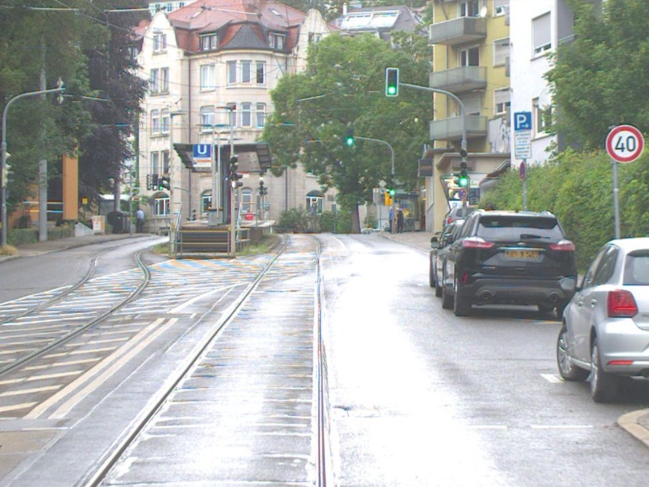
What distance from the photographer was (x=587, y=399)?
21850mm

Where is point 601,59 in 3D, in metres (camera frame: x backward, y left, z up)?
(-66.04, -7.90, 5.20)

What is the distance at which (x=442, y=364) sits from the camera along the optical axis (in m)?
27.2

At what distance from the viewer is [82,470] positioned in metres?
15.9

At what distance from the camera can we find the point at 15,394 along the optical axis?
2311cm

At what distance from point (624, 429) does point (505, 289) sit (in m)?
17.4

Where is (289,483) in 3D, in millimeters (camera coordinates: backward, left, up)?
(-15049, 222, -1546)

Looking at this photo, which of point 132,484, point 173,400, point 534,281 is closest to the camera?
point 132,484

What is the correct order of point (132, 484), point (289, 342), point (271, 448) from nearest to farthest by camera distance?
point (132, 484) < point (271, 448) < point (289, 342)

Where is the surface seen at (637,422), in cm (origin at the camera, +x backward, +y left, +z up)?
(-1950, -264, -150)

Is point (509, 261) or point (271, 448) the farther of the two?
point (509, 261)

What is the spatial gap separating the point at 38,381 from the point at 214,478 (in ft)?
33.3

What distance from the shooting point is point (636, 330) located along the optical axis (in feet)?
65.8

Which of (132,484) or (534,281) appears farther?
(534,281)

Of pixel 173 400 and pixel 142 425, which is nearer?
pixel 142 425

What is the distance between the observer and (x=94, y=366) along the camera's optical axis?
27.5m

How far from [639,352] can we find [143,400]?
4.85 m

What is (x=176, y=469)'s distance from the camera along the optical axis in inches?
625

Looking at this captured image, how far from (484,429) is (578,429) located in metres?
0.75

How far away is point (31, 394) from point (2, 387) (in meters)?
1.10

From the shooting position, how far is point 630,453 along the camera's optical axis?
16902mm

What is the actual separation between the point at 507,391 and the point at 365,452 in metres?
5.88

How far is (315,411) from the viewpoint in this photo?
20279 mm
